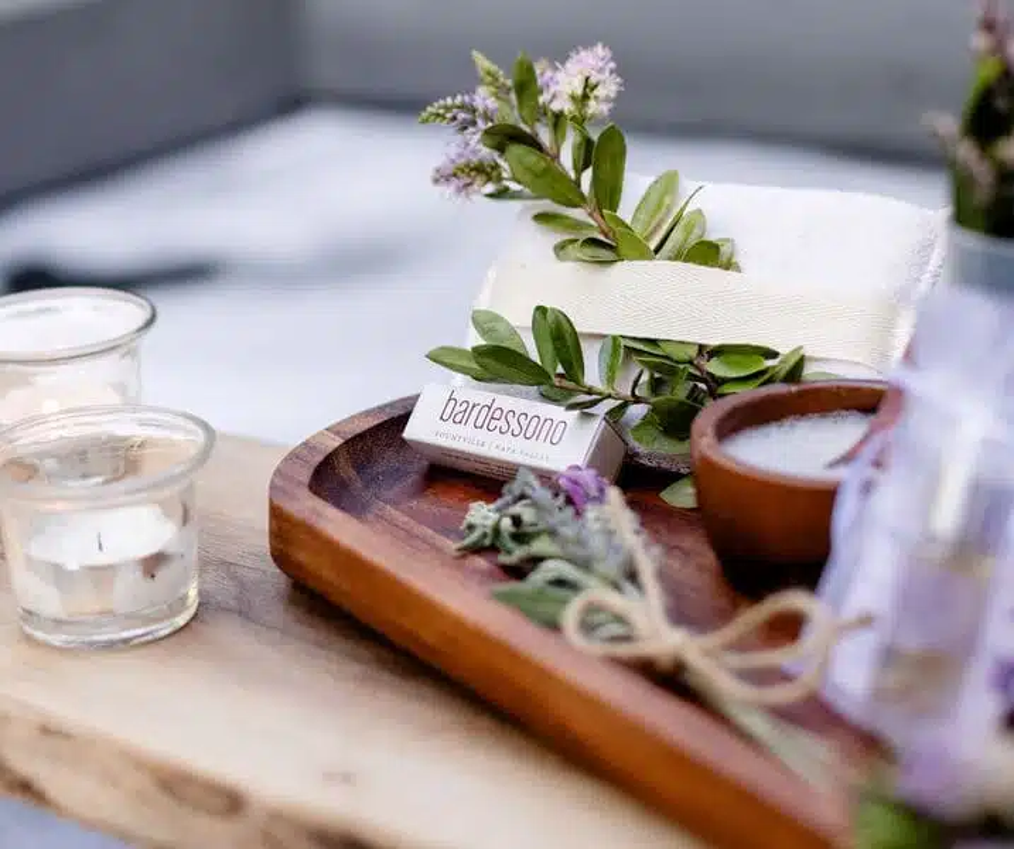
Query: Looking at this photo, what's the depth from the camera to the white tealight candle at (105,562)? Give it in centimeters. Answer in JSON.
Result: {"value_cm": 67.7}
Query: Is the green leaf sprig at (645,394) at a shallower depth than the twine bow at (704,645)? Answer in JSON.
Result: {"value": false}
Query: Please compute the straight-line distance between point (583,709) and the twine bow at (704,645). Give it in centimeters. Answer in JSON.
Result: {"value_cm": 3.7}
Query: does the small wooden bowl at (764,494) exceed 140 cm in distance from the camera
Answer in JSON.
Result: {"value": false}
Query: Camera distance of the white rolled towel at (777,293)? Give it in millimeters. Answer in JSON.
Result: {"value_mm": 748}
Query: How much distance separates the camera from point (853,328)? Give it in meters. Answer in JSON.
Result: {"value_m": 0.736}
